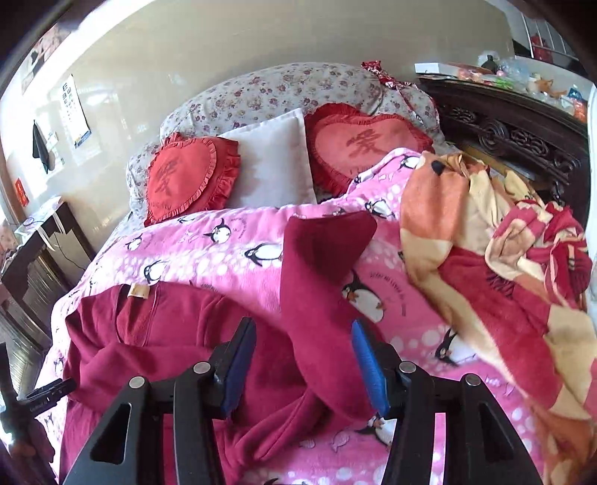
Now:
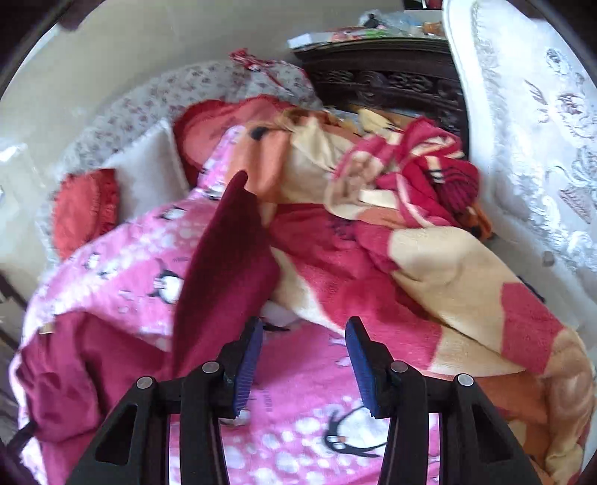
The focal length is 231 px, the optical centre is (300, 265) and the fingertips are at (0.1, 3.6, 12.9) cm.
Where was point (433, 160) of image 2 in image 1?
[571, 249]
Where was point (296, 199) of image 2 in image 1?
[461, 244]
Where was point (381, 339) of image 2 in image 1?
[534, 385]
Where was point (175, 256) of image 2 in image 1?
[371, 271]
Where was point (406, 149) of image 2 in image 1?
[554, 231]
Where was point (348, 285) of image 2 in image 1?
[518, 338]
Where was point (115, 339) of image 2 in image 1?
[273, 340]
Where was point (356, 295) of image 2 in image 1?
[525, 348]
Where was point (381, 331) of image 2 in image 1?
[536, 379]
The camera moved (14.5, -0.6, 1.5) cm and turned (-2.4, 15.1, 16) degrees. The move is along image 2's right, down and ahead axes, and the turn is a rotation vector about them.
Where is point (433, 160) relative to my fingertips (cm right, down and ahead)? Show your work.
Match in image 1: (571, 249)
Lens distortion: too large to triangulate
Depth ≈ 20.5 cm
Right of the camera ≈ 14.7 cm
Down from the camera ≈ -11.6 cm
Offset = (right, down, depth) - fingertips = (14.7, -11.6, 20.5) - (0.1, 3.6, 12.9) = (14.6, -15.2, 7.6) cm
Between the fingers? no
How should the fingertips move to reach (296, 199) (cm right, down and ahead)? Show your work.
Match in image 1: (461, 244)
Lens distortion: too large to triangulate
Depth ≈ 30.5 cm
Right of the camera ≈ -0.6 cm
Down from the camera ≈ -8.9 cm
Offset = (right, down, depth) - fingertips = (-0.6, -8.9, 30.5) - (0.1, 3.6, 12.9) = (-0.7, -12.5, 17.6) cm
Between the fingers? no
